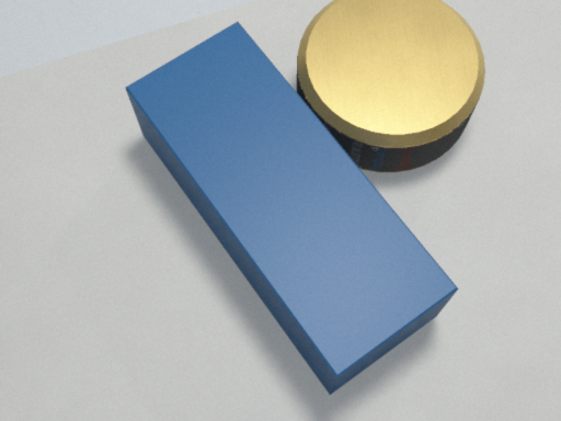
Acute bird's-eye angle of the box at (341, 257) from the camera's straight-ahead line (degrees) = 35
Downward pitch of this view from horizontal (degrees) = 68
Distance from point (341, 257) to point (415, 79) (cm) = 9.4
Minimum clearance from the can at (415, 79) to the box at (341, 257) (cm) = 0.6
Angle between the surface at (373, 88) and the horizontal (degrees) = 0
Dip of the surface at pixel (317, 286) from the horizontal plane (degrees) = 0
